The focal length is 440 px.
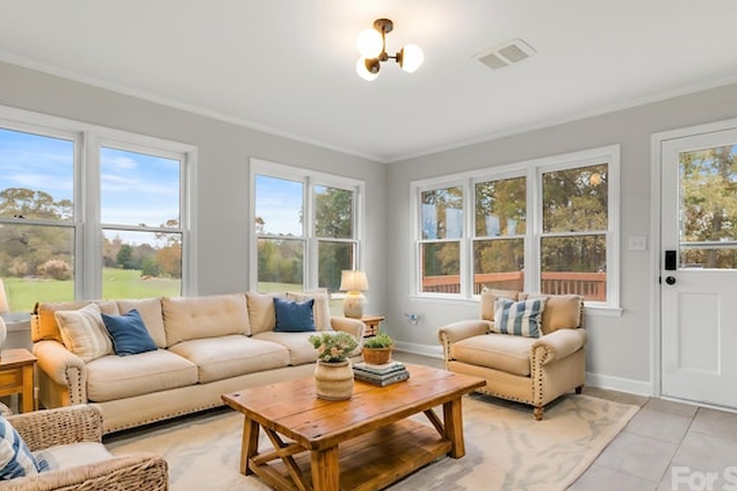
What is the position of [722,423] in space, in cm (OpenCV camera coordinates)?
(252, 127, 307)

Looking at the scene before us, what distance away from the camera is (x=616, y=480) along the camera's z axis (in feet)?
7.53

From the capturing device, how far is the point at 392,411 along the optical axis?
2.18 metres

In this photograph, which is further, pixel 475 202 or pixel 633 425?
pixel 475 202

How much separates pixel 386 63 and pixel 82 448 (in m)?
2.83

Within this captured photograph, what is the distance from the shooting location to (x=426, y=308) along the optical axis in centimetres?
546

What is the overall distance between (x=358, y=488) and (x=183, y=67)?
302 cm

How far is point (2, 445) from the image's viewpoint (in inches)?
50.1

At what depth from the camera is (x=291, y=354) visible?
369 centimetres

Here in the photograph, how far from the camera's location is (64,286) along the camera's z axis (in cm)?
348

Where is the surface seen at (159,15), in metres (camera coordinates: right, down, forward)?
(-1.20, -1.32, 2.61)

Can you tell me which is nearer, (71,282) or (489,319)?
(71,282)

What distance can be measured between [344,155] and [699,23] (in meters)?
3.65

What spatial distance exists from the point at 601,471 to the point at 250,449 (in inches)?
76.4

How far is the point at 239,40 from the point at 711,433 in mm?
4043

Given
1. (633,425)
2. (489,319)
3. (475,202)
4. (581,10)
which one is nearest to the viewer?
(581,10)

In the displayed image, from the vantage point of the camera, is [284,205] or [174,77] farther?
[284,205]

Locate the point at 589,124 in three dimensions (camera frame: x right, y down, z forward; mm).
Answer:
(2066, -1131, 4131)

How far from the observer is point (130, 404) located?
9.33 ft

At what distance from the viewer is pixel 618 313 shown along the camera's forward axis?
3895 mm

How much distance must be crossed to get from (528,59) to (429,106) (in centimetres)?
110

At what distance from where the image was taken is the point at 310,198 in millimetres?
5160

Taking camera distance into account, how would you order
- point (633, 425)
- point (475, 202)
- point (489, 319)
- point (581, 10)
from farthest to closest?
point (475, 202) > point (489, 319) > point (633, 425) > point (581, 10)
